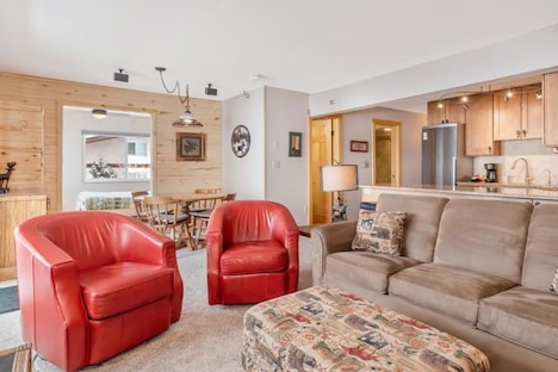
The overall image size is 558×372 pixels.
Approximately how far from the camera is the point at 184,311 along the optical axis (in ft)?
9.44

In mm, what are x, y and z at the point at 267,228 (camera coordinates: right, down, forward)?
(-88, 389, 3301)

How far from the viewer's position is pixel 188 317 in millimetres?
2763

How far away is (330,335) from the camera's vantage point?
1.46 metres

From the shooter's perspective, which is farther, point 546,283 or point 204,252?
point 204,252

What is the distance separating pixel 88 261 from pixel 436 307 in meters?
2.32

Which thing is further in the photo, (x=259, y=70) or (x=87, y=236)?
(x=259, y=70)

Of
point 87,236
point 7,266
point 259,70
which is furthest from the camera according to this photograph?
point 259,70

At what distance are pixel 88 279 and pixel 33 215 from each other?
2148 millimetres

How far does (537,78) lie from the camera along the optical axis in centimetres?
379

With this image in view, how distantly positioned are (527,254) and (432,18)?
2.05m

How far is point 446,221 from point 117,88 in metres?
5.55

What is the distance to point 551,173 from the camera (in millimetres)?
4730

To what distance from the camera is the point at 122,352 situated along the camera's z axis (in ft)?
7.47

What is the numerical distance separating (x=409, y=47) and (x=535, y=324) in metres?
2.96

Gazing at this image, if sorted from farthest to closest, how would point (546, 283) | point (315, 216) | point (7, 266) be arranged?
point (315, 216) → point (7, 266) → point (546, 283)

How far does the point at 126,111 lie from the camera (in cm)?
612

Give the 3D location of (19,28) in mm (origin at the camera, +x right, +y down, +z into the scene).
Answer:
(-2382, -1479, 3469)

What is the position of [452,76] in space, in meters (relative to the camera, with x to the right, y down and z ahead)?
(1.97, -1.24, 3.69)

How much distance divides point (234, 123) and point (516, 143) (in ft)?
15.9

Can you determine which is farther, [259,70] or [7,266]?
[259,70]

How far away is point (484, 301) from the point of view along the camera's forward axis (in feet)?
5.55

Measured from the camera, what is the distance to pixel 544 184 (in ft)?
15.7
